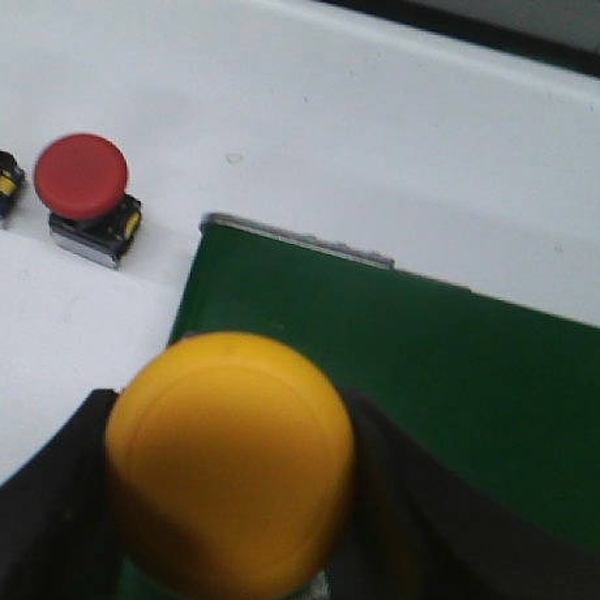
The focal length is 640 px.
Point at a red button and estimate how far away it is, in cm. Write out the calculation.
Position in the image: (81, 172)
Endpoints: (34, 177), (127, 177)
Span in pixels = 127 - 34 = 93 px
Real span ~ 3.7 cm
Distance from the camera = focal length * real span / span in pixels = 640 * 3.7 / 93 = 25.5 cm
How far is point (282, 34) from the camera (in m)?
0.375
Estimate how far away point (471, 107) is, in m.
0.367
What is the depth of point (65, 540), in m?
0.079
